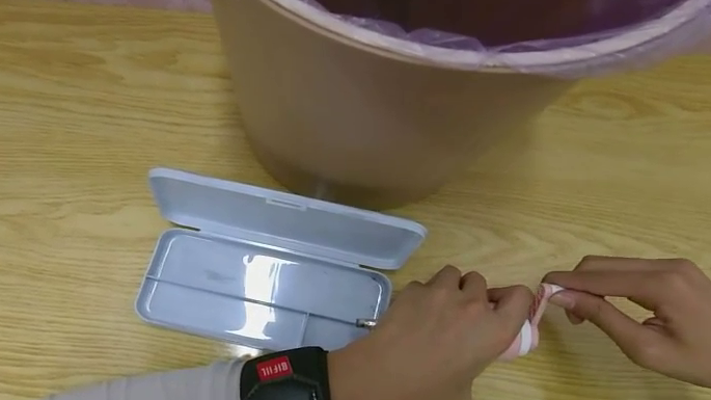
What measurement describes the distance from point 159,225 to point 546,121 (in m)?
0.384

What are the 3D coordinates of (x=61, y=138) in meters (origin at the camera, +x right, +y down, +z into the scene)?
(-0.271, -0.063, 0.436)

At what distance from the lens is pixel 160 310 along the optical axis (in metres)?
0.392

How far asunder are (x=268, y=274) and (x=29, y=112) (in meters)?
0.279

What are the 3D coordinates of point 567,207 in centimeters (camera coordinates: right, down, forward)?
(19.7, 0.8, 49.2)

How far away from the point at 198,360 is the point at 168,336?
0.033 m

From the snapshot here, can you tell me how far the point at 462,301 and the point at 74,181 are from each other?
346 millimetres

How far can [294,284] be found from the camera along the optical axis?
0.414 metres

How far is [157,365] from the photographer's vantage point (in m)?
0.382

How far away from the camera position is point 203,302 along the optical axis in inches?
15.80

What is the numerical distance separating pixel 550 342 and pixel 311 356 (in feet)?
0.796

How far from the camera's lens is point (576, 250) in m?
0.476

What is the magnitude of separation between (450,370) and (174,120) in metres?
0.337

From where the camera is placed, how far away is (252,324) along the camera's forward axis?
40.2 cm

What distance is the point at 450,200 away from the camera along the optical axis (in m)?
0.477

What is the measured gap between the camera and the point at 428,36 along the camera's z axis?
0.590ft

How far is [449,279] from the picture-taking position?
0.370 metres

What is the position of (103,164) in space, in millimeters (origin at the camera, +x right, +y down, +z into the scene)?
(-229, -36, 433)
